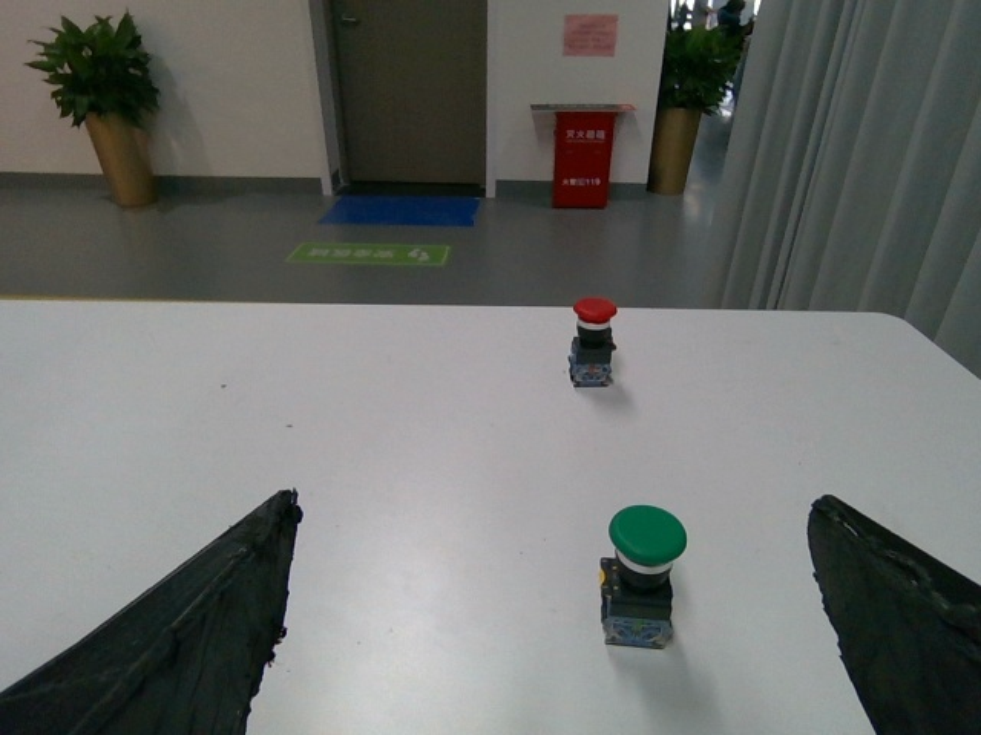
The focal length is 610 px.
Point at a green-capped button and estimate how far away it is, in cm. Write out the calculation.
Position in the image: (649, 535)
Edge pixels: (610, 535), (685, 535)
Apparent size = 685 - 610 = 75 px
Actual size ~ 3.6 cm
Depth = focal length * actual size / apparent size = 610 * 3.6 / 75 = 29.3 cm
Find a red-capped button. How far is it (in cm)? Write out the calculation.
Position in the image: (593, 310)
Edge pixels: (574, 310), (616, 310)
Apparent size = 616 - 574 = 42 px
Actual size ~ 3.7 cm
Depth = focal length * actual size / apparent size = 610 * 3.7 / 42 = 53.7 cm
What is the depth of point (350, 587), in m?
0.363
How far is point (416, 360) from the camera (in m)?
0.597
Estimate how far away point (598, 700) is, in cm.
30.3
